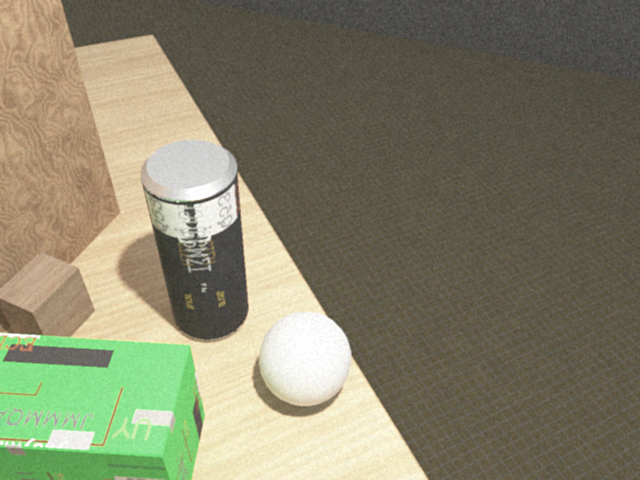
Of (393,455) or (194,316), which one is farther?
(194,316)

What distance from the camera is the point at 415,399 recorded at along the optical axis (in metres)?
1.392

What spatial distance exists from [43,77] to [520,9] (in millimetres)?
2563

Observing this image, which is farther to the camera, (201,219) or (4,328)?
(4,328)

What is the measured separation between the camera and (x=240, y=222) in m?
0.346

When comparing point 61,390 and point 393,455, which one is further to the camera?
point 393,455

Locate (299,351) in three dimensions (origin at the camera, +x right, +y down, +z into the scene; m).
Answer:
(-0.012, 0.064, 0.328)

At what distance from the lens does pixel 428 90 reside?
7.976 ft

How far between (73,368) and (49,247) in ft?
0.506

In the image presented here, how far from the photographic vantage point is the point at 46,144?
0.382 metres

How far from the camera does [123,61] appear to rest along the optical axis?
66.7cm

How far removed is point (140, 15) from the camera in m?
2.852

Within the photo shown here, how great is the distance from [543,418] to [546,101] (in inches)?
58.96

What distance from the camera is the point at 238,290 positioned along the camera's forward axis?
37.4cm

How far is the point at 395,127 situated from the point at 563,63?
973 mm

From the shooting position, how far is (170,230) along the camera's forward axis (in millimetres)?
320

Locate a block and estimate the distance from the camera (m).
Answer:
[46,298], 0.359 m

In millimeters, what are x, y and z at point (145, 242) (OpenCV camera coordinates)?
(-140, 2, 460)
